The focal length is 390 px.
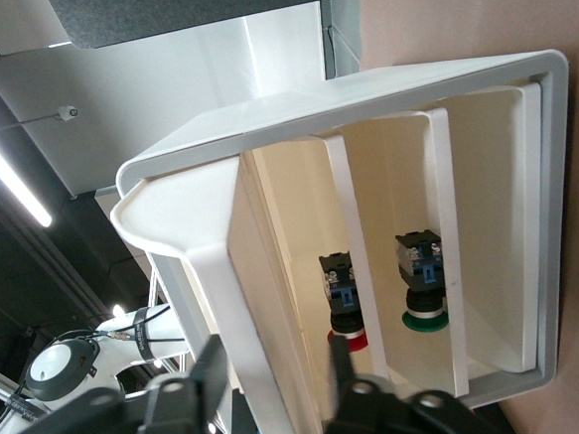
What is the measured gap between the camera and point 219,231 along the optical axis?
13.1 cm

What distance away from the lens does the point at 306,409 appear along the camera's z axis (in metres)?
0.221

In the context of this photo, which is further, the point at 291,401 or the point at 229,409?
the point at 229,409

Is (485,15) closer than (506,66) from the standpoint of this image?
No

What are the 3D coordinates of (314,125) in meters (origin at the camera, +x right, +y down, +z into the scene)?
(0.015, -0.055, 0.234)

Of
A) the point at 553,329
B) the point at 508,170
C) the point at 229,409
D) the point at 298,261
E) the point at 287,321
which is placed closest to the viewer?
the point at 229,409

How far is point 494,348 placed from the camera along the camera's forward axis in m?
0.353

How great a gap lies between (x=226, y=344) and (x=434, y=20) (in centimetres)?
40.9

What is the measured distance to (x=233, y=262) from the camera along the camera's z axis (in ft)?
0.413

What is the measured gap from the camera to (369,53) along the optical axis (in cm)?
63.8

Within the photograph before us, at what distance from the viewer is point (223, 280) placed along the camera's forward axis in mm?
126

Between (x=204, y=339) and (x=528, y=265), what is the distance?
255mm

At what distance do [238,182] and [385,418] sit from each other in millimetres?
132

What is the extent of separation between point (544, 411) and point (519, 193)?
0.235m

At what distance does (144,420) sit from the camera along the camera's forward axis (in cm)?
10.5

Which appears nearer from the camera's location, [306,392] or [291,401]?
[291,401]

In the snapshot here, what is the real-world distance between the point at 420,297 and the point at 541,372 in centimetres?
14.1

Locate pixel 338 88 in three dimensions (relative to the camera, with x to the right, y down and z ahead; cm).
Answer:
(4.5, -11.9, 35.8)

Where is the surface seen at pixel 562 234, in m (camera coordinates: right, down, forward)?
(0.208, 0.014, 0.285)

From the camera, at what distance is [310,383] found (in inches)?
10.62

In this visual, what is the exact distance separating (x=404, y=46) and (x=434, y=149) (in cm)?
30.5

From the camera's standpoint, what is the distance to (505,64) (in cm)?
23.3

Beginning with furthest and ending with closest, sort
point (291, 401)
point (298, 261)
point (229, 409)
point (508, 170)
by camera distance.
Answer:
point (298, 261) > point (508, 170) > point (229, 409) > point (291, 401)
